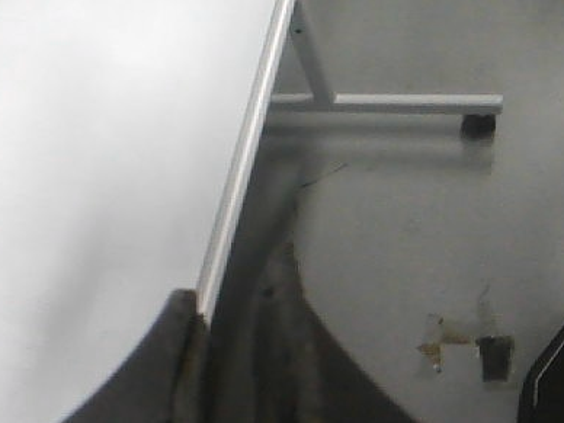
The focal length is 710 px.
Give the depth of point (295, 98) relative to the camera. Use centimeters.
The camera is 132.9 cm from point (295, 98).
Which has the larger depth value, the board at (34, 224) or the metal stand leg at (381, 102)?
Farther: the metal stand leg
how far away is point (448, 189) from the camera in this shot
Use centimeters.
I'd estimate 128.6 cm.
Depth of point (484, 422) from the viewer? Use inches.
I'd estimate 43.1 in.
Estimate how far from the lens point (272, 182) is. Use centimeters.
138.7 cm.
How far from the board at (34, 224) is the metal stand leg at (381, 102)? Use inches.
That's roughly 37.5 in.
